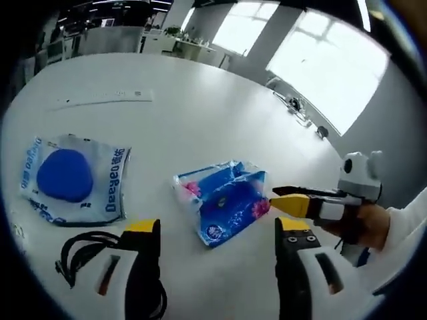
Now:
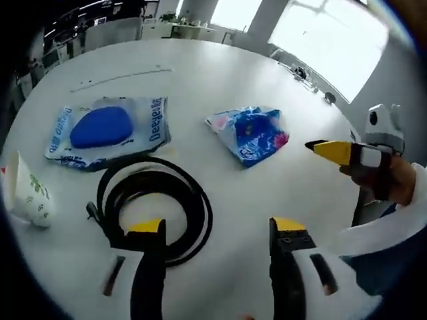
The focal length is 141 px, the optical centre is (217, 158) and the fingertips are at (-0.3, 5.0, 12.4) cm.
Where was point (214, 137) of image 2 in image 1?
[179, 208]
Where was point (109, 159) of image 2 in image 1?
[69, 221]
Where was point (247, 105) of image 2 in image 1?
[229, 155]
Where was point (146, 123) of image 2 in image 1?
[105, 184]
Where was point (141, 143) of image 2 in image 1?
[97, 210]
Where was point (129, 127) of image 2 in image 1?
[88, 184]
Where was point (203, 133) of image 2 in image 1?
[167, 202]
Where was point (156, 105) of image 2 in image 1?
[117, 160]
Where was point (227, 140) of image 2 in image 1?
[192, 217]
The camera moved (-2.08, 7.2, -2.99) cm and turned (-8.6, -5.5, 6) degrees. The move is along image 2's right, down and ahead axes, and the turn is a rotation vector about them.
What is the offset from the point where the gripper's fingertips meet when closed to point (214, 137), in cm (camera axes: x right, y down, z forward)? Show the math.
In image 1: (179, 208)
Lens distortion: too large to triangulate
Estimated depth ≈ 20.7 cm
Right of the camera = (x − centre x) × depth ÷ focal length = (214 − 217) × 20.7 ÷ 141 = -0.4 cm
Down from the camera = (y − centre y) × depth ÷ focal length = (137 − 158) × 20.7 ÷ 141 = -3.1 cm
From the fingertips = (right, down, depth) − fingertips = (-0.4, -3.1, 20.7) − (-0.3, 5.0, 12.4) = (-0.1, -8.1, 8.3) cm
Between the fingers? no
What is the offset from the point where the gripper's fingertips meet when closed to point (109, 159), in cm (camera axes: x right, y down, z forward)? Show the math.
In image 1: (69, 221)
Lens distortion: too large to triangulate
Estimated depth ≈ 12.9 cm
Right of the camera ≈ -12.7 cm
Down from the camera ≈ 0.0 cm
From the fingertips = (right, down, depth) − fingertips = (-12.7, 0.0, 12.9) − (-0.3, 5.0, 12.4) = (-12.4, -5.0, 0.5) cm
Between the fingers? no
